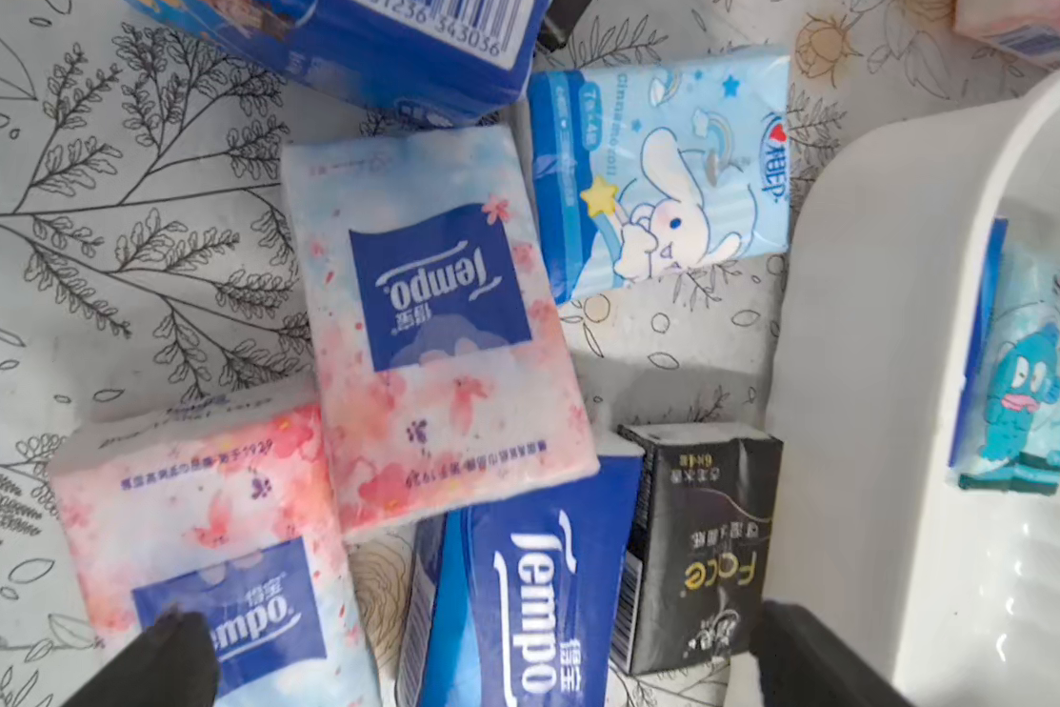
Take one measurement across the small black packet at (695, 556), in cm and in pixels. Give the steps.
True size ≈ 6.4 cm
Edges: (690, 667), (702, 425)
Size in the image = sqrt((702 - 690)^2 + (667 - 425)^2) = 242 px
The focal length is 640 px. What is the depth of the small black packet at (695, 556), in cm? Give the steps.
Depth = focal length * true size / size in the image = 640 * 6.4 / 242 = 16.9 cm
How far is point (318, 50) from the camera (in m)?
0.115
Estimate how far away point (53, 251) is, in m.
0.140
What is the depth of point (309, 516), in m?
0.133
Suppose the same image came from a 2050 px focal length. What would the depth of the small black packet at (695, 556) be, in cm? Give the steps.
Depth = focal length * true size / size in the image = 2050 * 6.4 / 242 = 54.2 cm
